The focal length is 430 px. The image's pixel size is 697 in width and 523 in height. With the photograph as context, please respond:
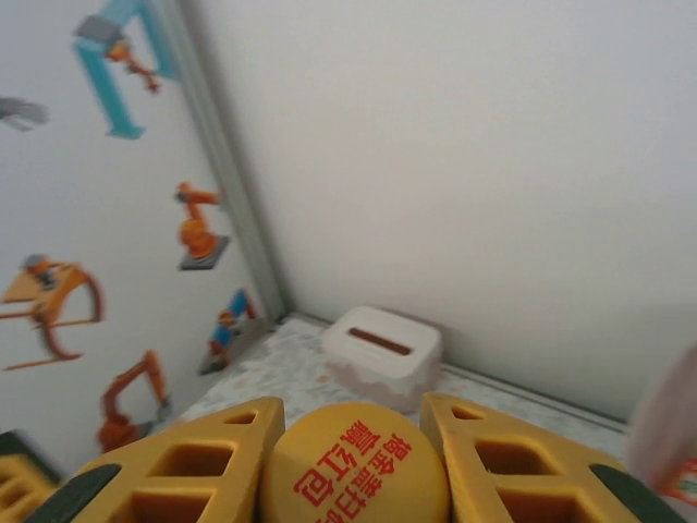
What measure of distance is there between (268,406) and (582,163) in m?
0.518

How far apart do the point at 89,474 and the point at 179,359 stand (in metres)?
0.876

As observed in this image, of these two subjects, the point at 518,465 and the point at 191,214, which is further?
the point at 191,214

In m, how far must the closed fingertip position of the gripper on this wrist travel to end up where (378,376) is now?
0.600

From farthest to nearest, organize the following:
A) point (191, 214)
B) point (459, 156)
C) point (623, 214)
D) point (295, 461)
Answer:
point (191, 214)
point (459, 156)
point (623, 214)
point (295, 461)

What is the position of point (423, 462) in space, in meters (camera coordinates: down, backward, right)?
(0.031, -0.066, 0.011)

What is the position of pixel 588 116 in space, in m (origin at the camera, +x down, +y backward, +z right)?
(-0.158, -0.465, 0.261)

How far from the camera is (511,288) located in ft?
2.099

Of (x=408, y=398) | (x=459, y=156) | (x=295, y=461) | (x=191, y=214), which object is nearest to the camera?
(x=295, y=461)

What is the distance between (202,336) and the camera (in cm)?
89.8

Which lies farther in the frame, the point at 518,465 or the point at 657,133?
the point at 657,133

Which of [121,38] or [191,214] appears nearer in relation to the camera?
[121,38]

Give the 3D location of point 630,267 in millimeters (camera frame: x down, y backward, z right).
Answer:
(8, -516, 340)

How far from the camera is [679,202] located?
1.480 feet

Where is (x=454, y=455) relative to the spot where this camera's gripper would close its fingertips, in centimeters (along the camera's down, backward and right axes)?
(-0.4, 2.7, 1.6)

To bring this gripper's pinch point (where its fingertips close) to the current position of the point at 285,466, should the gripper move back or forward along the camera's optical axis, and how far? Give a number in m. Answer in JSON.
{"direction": "back", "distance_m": 0.029}

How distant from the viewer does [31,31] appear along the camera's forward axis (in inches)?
23.21

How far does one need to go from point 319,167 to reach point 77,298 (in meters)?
0.458

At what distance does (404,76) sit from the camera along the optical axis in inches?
22.83

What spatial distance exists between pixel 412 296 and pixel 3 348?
64.7cm

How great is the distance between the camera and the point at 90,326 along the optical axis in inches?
28.30

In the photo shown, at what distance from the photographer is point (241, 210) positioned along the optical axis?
89.6 centimetres

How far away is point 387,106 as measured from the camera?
620mm

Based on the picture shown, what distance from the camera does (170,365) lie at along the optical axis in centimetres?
85.2

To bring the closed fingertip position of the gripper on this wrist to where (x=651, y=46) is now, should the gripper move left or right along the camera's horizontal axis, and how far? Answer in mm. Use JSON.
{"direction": "right", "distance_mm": 288}

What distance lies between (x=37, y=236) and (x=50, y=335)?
6.20 inches

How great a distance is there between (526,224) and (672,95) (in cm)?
21.1
